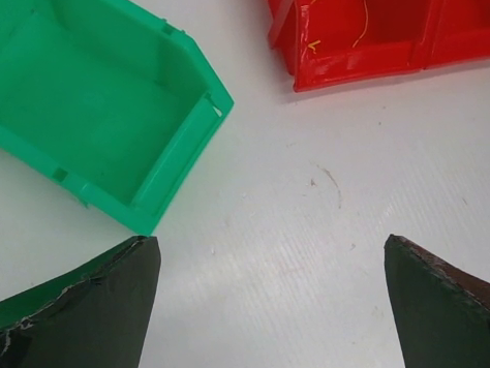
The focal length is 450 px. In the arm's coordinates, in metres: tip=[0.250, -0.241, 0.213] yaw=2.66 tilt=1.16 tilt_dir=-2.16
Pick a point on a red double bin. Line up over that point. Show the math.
Red double bin: at (392, 6)
Spot straight below the gripper: (210, 285)
Offset right in the picture ≈ 0.144 m
Offset up in the picture ≈ 0.238 m
Picture right, in the arm's axes = (cos(yaw), sin(yaw)) = (cos(2.66), sin(2.66)) = (-0.886, 0.463)
Picture up, in the arm's axes = (-sin(yaw), cos(yaw)) = (-0.463, -0.886)
Move = offset right × picture right + offset up × picture up = 0.144 × (-0.886, 0.463) + 0.238 × (-0.463, -0.886) = (-0.238, -0.144) m
Target = tip + move = (0.250, -0.241) + (-0.238, -0.144) = (0.012, -0.385) m
Length of the move = √((-0.238)² + (-0.144)²) = 0.278 m
Lined up already (within 0.02 m)? 0.278 ≥ 0.02, so no
